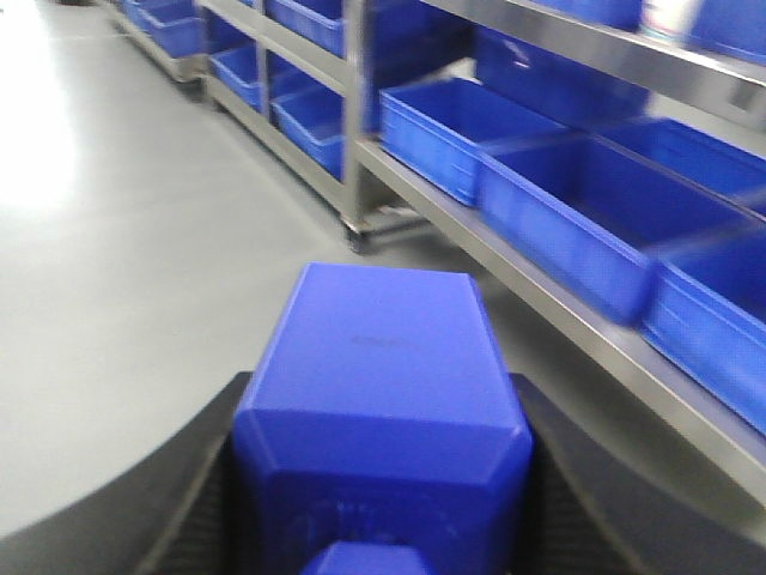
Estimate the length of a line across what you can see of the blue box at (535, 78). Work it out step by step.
True span ≈ 47.3 cm
Edge pixels: (475, 55), (630, 116)
Span in pixels = √((630 - 475)² + (116 - 55)²) = 167 px
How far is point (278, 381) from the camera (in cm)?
10.7
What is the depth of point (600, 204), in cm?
147.7
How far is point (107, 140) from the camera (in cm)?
256.4
